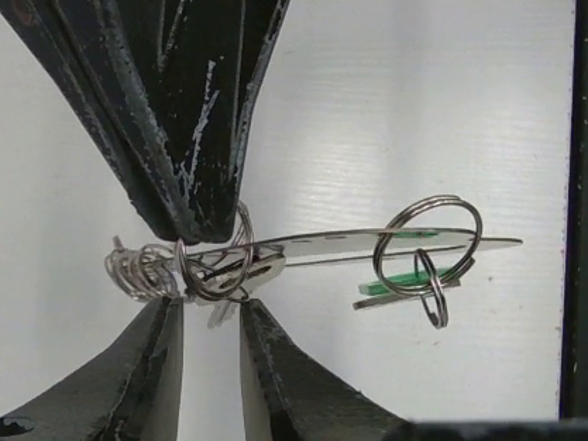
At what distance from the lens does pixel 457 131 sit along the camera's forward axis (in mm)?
385

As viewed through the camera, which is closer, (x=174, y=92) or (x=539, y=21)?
(x=174, y=92)

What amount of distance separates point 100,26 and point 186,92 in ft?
0.076

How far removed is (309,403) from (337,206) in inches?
11.92

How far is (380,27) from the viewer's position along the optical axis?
0.391m

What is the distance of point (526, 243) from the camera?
1.246 feet

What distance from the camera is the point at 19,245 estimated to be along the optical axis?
0.386m

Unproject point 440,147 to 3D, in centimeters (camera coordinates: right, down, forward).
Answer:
(8.7, -4.4, 38.5)

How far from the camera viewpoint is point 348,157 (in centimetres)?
38.5

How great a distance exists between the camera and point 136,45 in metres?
0.103

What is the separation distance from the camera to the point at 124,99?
10.4 centimetres

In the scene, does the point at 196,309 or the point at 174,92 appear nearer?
the point at 174,92

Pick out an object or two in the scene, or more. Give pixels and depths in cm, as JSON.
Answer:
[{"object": "green key", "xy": [396, 281], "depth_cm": 38.0}, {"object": "thin metal plate", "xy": [343, 237], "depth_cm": 37.9}]

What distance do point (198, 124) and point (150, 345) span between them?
4.4 centimetres

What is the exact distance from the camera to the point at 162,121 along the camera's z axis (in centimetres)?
11.1

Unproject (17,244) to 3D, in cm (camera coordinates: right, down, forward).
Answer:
(-18.3, 1.6, 38.5)

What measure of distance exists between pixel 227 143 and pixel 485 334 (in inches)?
11.50
